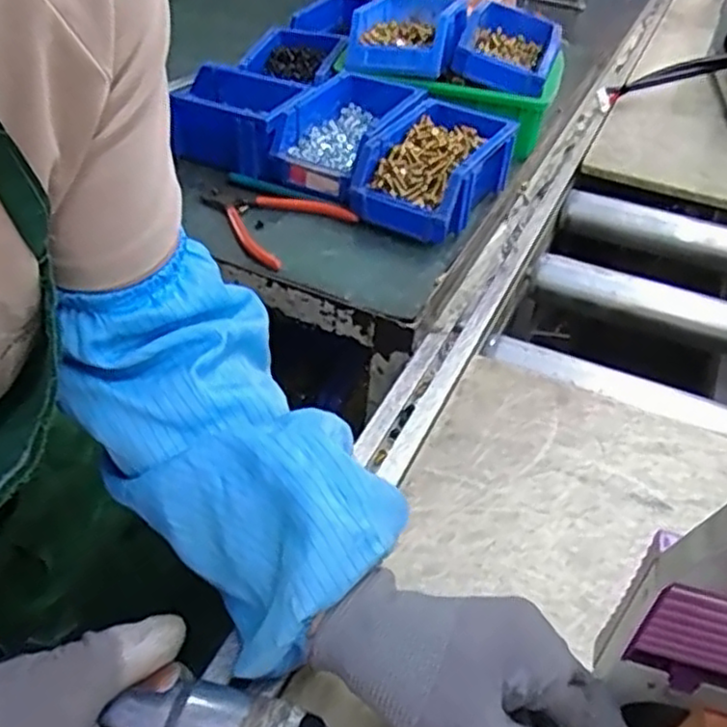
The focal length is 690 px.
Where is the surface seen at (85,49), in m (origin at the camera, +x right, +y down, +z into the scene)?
(-0.094, -0.106, 0.234)

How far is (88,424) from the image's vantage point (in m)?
0.328

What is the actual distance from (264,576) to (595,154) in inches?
28.13

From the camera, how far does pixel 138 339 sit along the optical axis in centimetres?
33.5

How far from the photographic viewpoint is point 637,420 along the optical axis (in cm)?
51.0

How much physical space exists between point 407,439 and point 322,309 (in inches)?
5.85

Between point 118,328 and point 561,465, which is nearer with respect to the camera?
point 118,328

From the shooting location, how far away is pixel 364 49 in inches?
30.18

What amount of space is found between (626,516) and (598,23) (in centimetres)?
130.4

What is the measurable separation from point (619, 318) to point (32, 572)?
1.810ft

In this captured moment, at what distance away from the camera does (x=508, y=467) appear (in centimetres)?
47.2

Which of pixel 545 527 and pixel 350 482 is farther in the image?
pixel 545 527

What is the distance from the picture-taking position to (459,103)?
2.399 feet

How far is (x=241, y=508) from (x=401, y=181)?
40.7 cm

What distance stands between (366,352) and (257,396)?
245 mm

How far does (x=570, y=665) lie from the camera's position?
10.99 inches

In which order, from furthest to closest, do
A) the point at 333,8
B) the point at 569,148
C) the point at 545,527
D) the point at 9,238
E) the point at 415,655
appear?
the point at 333,8 → the point at 569,148 → the point at 545,527 → the point at 415,655 → the point at 9,238

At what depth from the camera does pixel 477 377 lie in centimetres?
53.9

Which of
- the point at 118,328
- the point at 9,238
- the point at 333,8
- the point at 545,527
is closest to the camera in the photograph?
the point at 9,238

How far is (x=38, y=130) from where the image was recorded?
238 millimetres

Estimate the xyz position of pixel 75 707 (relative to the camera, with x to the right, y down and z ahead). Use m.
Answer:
(-0.111, 0.133, 0.268)

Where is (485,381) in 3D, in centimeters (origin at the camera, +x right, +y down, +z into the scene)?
(9.4, 1.4, 53.7)
